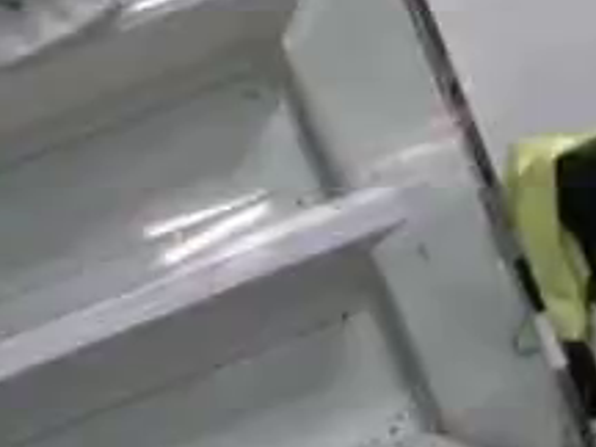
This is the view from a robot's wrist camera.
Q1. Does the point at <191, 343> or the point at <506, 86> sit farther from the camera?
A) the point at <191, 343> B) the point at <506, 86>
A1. B) the point at <506, 86>

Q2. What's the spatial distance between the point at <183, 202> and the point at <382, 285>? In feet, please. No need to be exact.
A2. 1 foot.

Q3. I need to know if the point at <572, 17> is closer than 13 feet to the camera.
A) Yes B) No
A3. A) Yes

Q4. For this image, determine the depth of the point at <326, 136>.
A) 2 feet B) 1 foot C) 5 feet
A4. C) 5 feet

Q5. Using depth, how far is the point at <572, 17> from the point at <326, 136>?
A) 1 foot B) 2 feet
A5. B) 2 feet

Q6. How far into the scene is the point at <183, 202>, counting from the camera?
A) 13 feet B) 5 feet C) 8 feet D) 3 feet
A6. B) 5 feet

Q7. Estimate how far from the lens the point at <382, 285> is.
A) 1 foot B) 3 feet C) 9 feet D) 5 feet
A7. D) 5 feet

